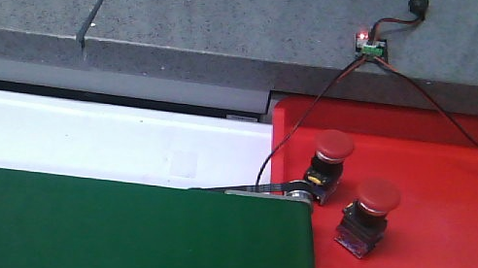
Width-wise, the red button at (379, 195) comes in at 3.4 centimetres.
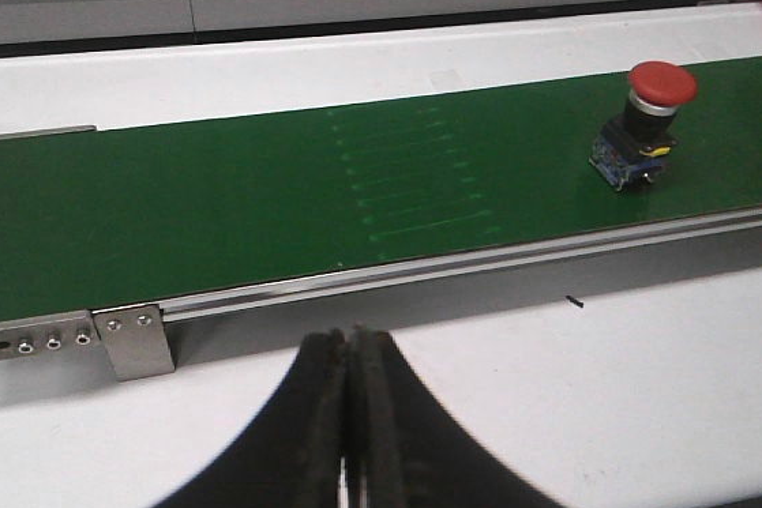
Width-wise, the red-capped button at (664, 83) comes in at 3.7 centimetres.
